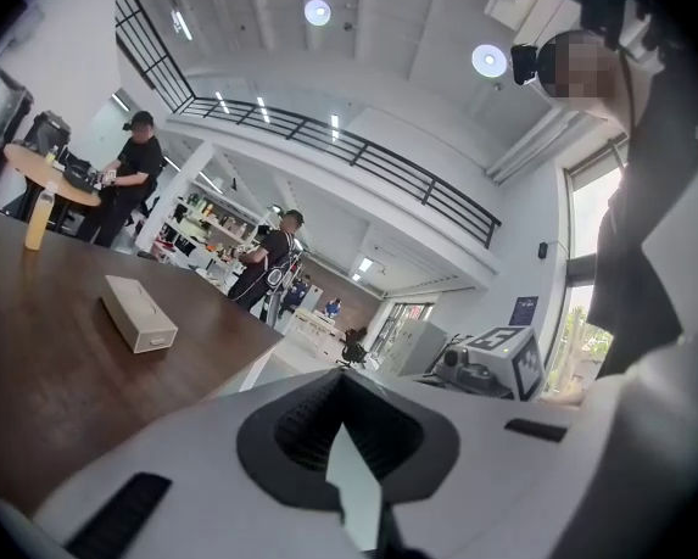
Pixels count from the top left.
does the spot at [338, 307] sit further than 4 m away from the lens Yes
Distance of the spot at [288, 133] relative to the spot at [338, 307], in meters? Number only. 4.4
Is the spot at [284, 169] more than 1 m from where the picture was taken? Yes
